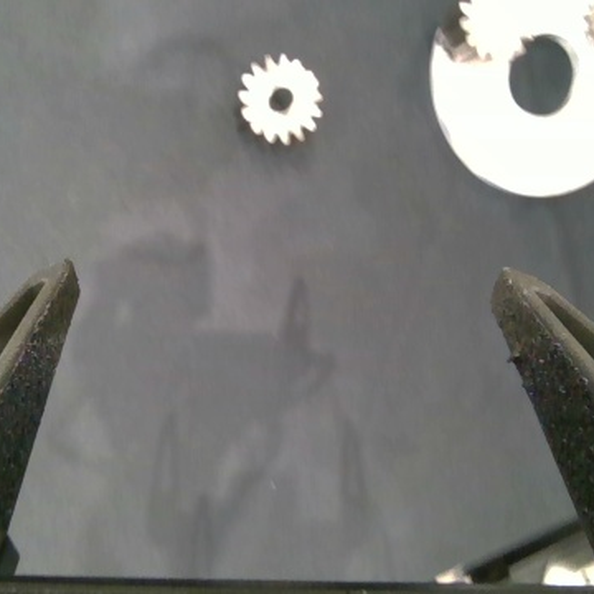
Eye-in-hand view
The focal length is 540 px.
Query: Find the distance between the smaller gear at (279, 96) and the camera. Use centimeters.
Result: 28.3 centimeters.
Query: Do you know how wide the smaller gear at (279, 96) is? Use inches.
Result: 1.5 inches.
